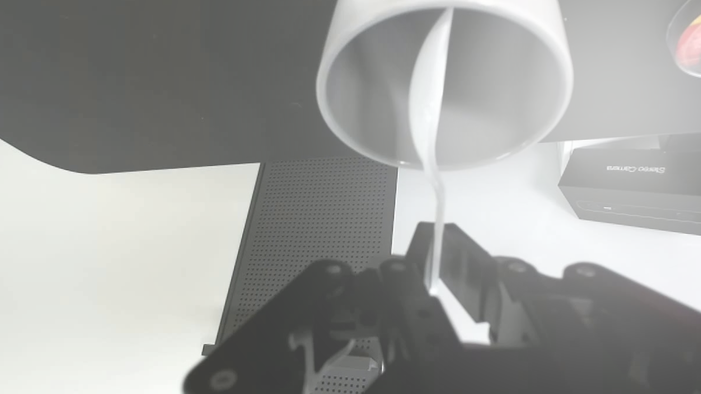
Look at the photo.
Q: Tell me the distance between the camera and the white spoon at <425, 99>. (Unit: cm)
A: The distance from the camera to the white spoon at <425, 99> is 14.6 centimeters.
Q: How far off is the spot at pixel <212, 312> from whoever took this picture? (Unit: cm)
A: The range from the camera to the spot at pixel <212, 312> is 81.5 centimeters.
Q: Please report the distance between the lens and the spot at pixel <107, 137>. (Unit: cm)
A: The depth of the spot at pixel <107, 137> is 43.4 centimeters.
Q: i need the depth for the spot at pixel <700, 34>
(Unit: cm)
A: From the look of it, the spot at pixel <700, 34> is 23.1 centimeters from the camera.
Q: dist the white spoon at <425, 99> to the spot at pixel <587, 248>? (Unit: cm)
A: As the crow flies, the white spoon at <425, 99> to the spot at pixel <587, 248> is 68.2 centimeters.
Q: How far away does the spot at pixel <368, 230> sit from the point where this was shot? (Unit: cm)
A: The distance between the lens and the spot at pixel <368, 230> is 81.3 centimeters.
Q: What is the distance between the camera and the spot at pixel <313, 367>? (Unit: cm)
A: From the viewpoint of this photo, the spot at pixel <313, 367> is 9.8 centimeters away.
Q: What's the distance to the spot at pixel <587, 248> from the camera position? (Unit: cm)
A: The depth of the spot at pixel <587, 248> is 70.6 centimeters.
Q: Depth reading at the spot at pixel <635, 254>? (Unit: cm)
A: The distance from the camera to the spot at pixel <635, 254> is 68.3 centimeters.
